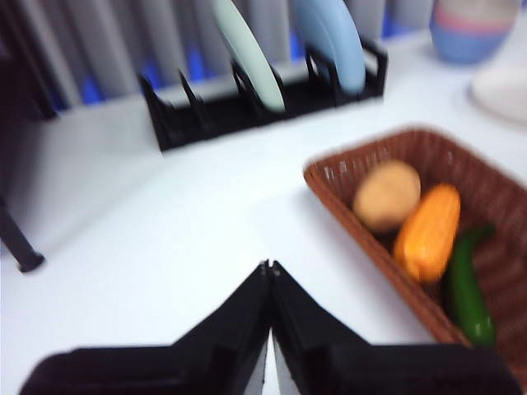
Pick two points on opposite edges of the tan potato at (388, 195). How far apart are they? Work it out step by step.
Real span ≈ 5.6 cm
Edge pixels: (366, 177), (409, 213)
Span in pixels = √((409 − 366)² + (213 − 177)²) = 56 px
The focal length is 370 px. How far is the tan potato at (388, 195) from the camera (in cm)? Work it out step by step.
Distance = focal length × real span ÷ span in pixels = 370 × 5.6 ÷ 56 = 37.0 cm
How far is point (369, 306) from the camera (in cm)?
36.6
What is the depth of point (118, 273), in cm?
41.4
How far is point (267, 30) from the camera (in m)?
0.771
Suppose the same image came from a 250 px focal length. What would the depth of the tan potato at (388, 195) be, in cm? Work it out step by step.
Distance = focal length × real span ÷ span in pixels = 250 × 5.6 ÷ 56 = 25.0 cm
